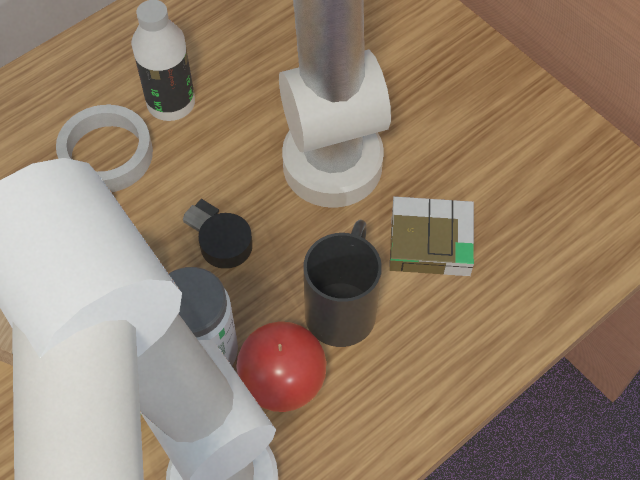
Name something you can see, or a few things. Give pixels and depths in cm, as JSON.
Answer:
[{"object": "box", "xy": [432, 236], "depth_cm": 97.3}, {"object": "plug", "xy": [199, 214], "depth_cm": 100.8}]

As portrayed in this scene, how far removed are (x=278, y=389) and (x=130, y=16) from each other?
1.728 feet

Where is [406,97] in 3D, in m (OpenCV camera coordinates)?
(0.096, -0.159, 1.093)

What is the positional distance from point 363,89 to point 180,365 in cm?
42.6

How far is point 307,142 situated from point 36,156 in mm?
322

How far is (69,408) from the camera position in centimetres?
42.2

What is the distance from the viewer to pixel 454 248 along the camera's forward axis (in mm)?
966

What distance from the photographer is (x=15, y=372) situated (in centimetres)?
43.9

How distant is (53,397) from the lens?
0.423 meters

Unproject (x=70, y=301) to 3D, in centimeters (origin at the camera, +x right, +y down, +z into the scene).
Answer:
(-10.8, 2.7, 42.3)

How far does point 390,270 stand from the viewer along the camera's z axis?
38.69 inches

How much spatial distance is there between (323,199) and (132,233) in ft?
1.823

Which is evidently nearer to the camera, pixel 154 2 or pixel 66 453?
pixel 66 453

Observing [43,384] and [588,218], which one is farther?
[588,218]

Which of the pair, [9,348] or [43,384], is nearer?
[43,384]

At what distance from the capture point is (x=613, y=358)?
156.7 cm

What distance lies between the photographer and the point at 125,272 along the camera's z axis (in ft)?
1.421

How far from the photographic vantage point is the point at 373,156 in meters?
1.011
